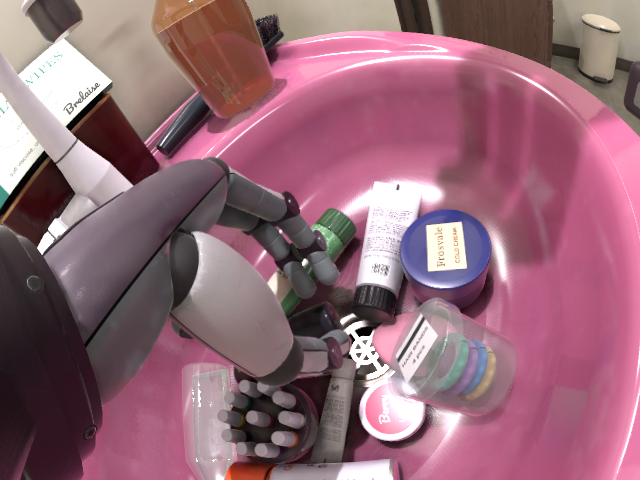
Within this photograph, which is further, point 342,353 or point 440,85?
point 440,85

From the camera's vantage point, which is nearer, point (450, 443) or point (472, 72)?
point (450, 443)

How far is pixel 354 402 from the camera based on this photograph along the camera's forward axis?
0.183 meters

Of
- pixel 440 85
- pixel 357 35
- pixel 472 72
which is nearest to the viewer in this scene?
pixel 472 72

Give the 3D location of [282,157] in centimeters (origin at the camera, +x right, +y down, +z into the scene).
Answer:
(-3.1, -6.8, 25.1)

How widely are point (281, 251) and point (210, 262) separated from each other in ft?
0.373

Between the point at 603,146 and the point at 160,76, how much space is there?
13.86 inches

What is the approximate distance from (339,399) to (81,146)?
22.2 cm

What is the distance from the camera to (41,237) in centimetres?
15.4

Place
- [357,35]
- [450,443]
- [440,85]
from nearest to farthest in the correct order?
1. [450,443]
2. [440,85]
3. [357,35]

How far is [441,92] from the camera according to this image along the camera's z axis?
213 millimetres

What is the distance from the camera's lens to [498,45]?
0.921 meters

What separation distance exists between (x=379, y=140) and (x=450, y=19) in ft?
3.685

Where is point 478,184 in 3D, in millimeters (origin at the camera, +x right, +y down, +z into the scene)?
(130, -46, 232)

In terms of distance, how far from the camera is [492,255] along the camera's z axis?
20.2 cm

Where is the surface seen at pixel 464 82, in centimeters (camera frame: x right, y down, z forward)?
(10.7, -11.7, 19.4)

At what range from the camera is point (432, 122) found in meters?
0.237

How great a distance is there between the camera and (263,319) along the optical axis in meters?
0.092

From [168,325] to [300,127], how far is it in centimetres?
18.6

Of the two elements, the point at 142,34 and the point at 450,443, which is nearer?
the point at 450,443

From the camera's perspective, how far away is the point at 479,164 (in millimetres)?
228

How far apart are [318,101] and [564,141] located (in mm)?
185

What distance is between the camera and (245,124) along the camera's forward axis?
22.3 cm
